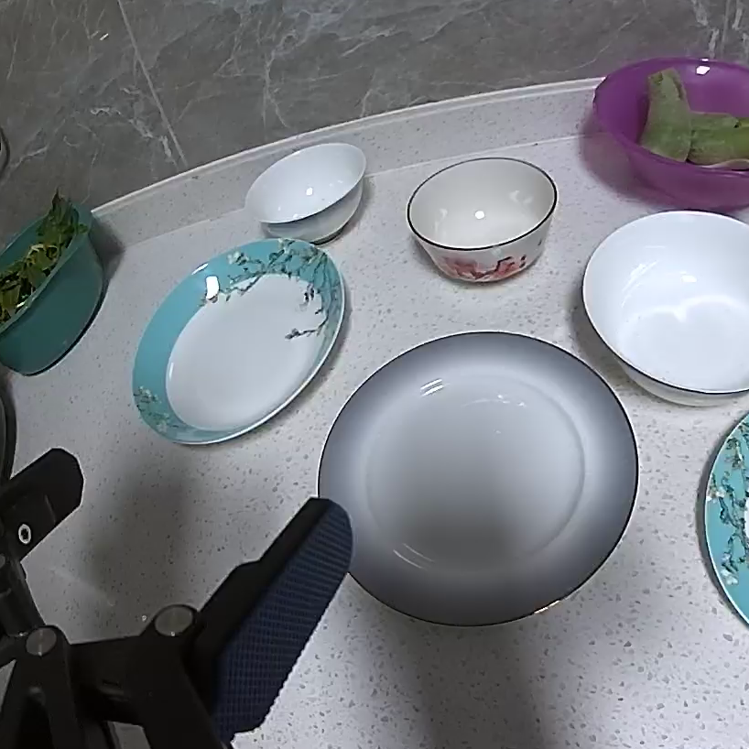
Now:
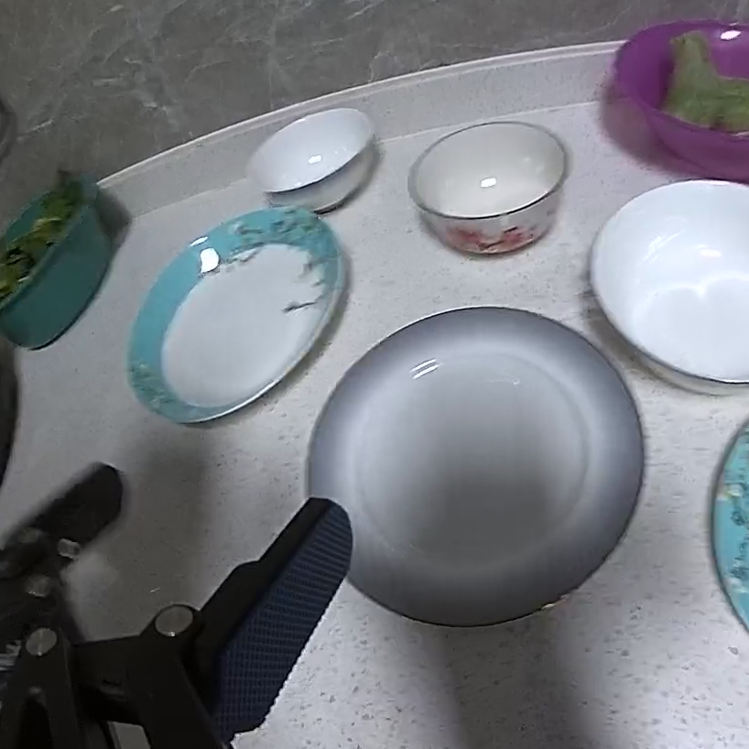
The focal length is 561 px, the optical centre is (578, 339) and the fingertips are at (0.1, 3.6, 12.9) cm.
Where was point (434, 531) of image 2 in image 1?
[441, 540]
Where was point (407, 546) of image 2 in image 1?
[417, 555]
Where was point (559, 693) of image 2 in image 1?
[569, 684]
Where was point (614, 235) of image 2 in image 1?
[599, 263]
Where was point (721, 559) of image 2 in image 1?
[711, 555]
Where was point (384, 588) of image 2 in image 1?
[396, 594]
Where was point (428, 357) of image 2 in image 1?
[429, 380]
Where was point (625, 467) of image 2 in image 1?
[620, 476]
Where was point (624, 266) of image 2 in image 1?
[610, 292]
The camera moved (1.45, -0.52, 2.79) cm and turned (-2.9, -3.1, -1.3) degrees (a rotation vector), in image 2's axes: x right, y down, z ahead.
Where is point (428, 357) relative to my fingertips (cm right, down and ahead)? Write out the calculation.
In image 1: (429, 380)
Lens distortion: small
Without the rotation = (429, 380) rotated by (2.9, 3.1, 1.3) degrees = (461, 348)
Shift in x = 461 - 428 = 33 px
Pixels from centre = 461 - 578 = -117 px
Depth = (focal length * move right - pixels from centre * move ahead) / shift = (561 * 1.45 - (-117) * 2.79) / 33 = (813.45 - (-326.43)) / 33 = 1139.88 / 33 = 34.5 cm
Right of the camera: about -9.4 cm
Down from the camera: about 1.2 cm
From the fingertips = (right, down, depth) - fingertips = (-9.4, 1.2, 34.5) - (0.1, 3.6, 12.9) = (-9.5, -2.4, 21.6) cm
Between the fingers? no
